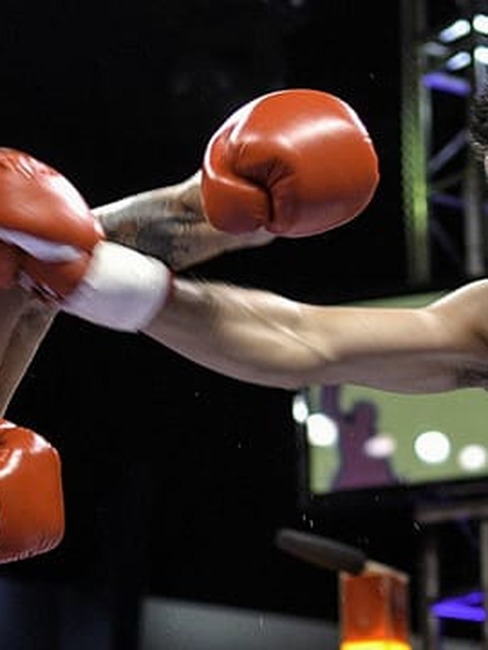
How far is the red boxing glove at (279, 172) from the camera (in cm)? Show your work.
Endpoints: (202, 163), (378, 163)
Actual size ~ 24.1 cm
Apparent size = 378 - 202 = 176 px
Focal length ~ 1670 px
Depth = focal length * actual size / apparent size = 1670 * 24.1 / 176 = 228.7 cm
